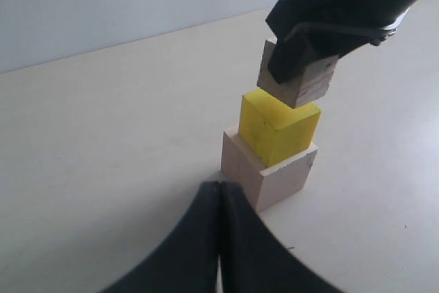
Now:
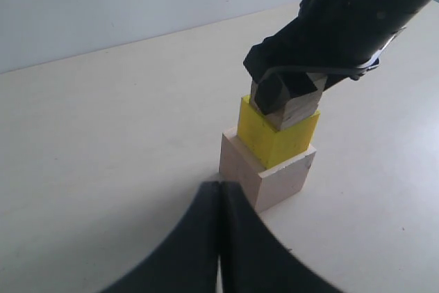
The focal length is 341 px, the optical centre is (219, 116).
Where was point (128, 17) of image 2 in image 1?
[127, 17]
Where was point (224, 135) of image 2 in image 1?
[225, 133]
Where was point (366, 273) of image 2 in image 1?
[368, 272]
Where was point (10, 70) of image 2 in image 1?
[9, 70]
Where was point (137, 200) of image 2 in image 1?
[138, 200]
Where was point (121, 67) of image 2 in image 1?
[121, 66]
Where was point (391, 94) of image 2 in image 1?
[392, 92]
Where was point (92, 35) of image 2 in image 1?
[92, 34]
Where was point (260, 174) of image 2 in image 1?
[261, 172]
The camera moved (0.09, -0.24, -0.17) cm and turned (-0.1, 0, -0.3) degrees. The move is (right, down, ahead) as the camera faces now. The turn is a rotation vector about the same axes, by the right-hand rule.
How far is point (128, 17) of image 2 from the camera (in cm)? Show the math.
In image 1: (127, 17)
Lens distortion: small
Corrected for the turn = (127, 17) rotated by (0.1, 0, 0.3) degrees = (127, 16)
Parallax in x = 127 - 128 = -1 px, too small to triangulate
Estimated depth: about 64.0 cm
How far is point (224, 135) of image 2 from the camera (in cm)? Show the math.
In image 1: (225, 133)
Lens distortion: small
Corrected for the turn = (225, 133) rotated by (0.1, 0, 0.3) degrees = (225, 132)
Parallax in y = 132 - 135 = -3 px, too small to triangulate
Estimated depth: about 40.6 cm
